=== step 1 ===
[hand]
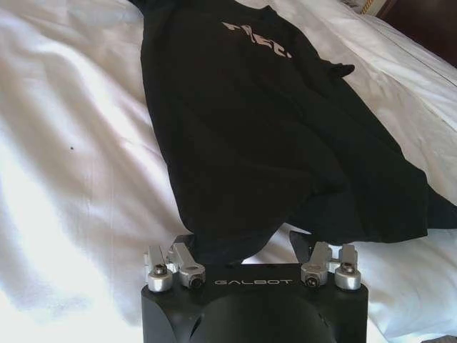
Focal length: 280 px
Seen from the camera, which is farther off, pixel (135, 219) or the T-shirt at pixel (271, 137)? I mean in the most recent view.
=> T-shirt at pixel (271, 137)
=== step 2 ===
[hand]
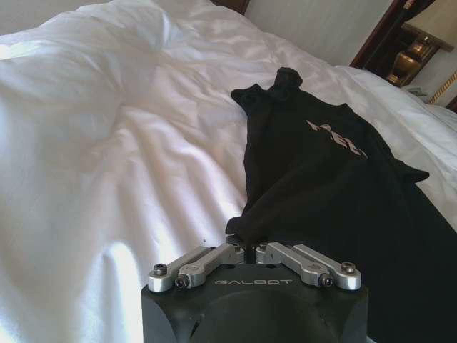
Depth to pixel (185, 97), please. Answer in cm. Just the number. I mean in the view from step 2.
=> 47.1
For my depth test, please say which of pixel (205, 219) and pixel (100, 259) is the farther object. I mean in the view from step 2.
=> pixel (205, 219)
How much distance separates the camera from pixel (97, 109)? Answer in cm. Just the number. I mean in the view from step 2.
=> 31.4
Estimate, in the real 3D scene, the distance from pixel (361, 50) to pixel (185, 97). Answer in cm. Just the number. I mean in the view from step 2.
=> 362.1
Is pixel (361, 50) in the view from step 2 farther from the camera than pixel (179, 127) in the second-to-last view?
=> Yep.
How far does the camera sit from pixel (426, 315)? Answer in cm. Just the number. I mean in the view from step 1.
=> 27.3
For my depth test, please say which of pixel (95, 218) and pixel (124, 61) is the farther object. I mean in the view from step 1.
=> pixel (124, 61)
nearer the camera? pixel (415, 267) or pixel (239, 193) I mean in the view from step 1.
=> pixel (239, 193)
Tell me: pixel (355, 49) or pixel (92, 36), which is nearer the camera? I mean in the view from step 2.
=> pixel (92, 36)
